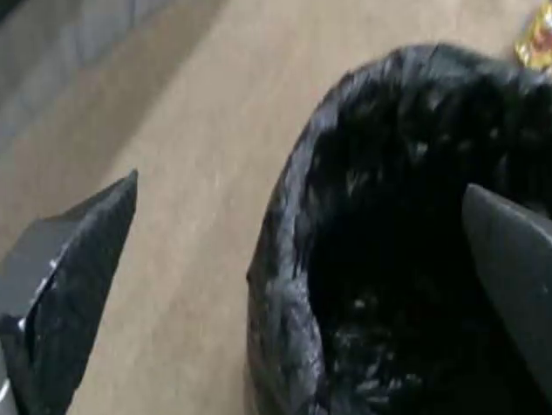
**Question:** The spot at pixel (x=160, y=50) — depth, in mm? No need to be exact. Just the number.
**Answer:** 647

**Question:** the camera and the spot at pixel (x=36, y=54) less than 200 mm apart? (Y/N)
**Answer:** N

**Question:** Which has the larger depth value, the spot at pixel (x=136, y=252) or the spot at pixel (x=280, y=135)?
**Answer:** spot at pixel (x=280, y=135)

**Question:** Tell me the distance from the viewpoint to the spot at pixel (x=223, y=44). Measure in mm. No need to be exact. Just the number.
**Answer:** 673

